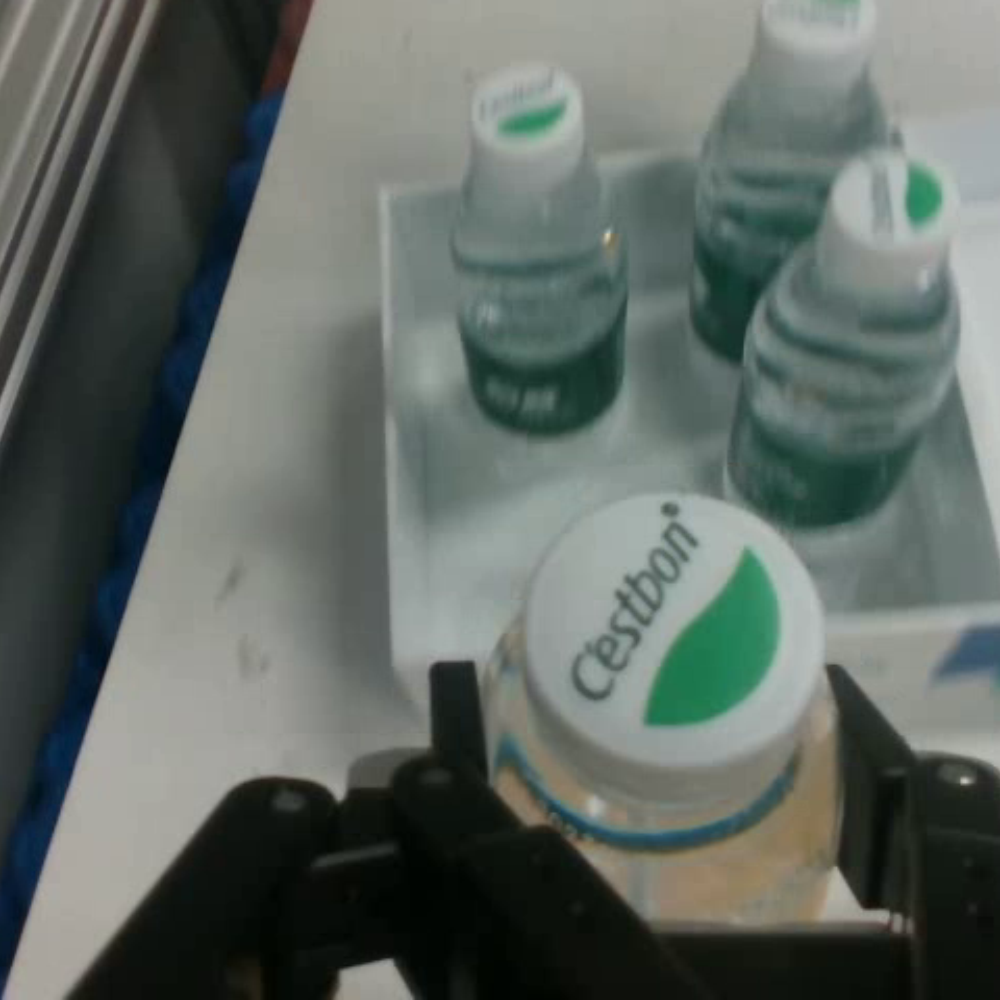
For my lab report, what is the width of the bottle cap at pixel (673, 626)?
0.033 m

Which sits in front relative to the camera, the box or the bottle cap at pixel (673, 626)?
the bottle cap

